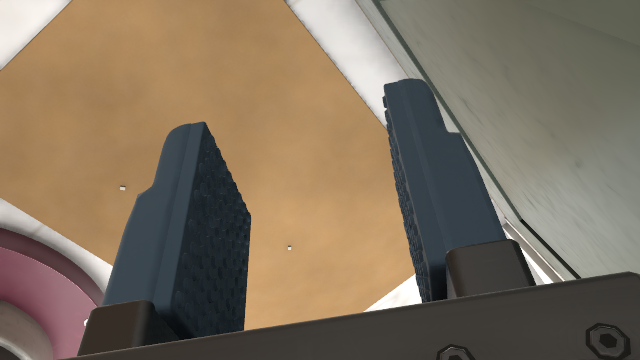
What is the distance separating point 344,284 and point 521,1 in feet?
2.919

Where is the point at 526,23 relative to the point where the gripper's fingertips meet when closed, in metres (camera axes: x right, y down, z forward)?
(0.118, -0.081, 0.143)

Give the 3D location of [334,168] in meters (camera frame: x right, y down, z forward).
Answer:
(0.027, -0.022, 0.920)

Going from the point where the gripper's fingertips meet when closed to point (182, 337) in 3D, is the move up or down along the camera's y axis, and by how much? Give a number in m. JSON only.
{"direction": "down", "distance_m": 0.035}

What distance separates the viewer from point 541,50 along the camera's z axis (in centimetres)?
28.2

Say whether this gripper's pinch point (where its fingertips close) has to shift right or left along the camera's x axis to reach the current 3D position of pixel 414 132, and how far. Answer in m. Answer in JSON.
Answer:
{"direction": "right", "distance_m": 0.022}

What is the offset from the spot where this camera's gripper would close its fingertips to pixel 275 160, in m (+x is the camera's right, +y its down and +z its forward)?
(-0.077, -0.029, 0.750)

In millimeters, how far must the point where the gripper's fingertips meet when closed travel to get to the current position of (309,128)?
738

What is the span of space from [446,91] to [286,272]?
53.6 cm

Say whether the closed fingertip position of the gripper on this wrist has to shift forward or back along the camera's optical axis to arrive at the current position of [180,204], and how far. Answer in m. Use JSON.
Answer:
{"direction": "back", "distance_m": 0.030}

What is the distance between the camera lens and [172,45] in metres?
0.736

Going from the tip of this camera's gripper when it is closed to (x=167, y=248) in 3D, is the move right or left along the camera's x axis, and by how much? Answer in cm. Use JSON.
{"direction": "left", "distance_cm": 2.6}

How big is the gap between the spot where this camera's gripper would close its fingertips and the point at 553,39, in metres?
0.191

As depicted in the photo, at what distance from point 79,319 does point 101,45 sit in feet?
1.673

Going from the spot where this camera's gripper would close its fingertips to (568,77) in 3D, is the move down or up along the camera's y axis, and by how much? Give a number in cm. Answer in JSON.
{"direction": "up", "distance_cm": 5.1}

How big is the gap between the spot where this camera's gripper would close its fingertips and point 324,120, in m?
0.738

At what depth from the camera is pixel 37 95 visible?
0.726 meters

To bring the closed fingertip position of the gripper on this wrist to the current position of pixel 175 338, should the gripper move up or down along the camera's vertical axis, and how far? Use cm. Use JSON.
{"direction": "down", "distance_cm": 3.5}

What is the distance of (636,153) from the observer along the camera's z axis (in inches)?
10.50

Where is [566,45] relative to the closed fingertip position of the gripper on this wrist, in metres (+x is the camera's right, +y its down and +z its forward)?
(0.128, -0.062, 0.118)
